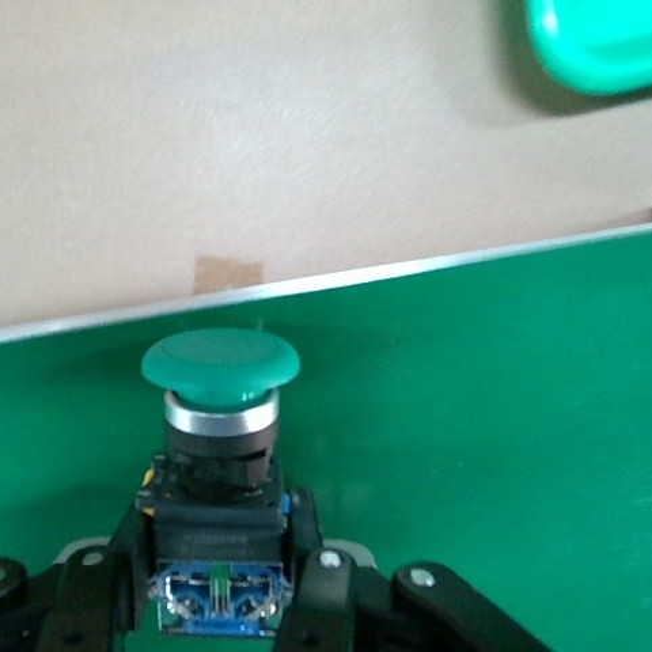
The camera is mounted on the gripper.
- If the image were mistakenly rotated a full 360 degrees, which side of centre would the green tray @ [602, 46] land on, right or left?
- right
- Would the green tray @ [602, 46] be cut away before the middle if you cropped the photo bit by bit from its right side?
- yes
